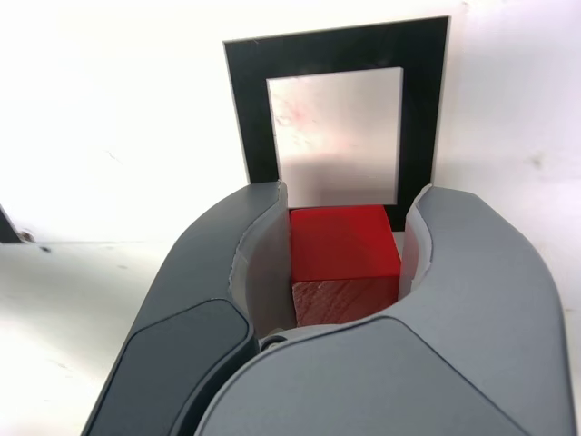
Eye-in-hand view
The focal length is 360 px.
Operator: Please tell me the depth of the spot at (219,146) as seen from the camera. Tell me briefly.
Robot: It's 0.188 m away.
Operator: Distance of the spot at (44,161) from the lens? Tell me briefly.
Robot: The depth is 0.207 m.
Operator: How much distance separates the camera from the spot at (56,63)? Tell me briefly.
Robot: Estimated at 0.175 m.
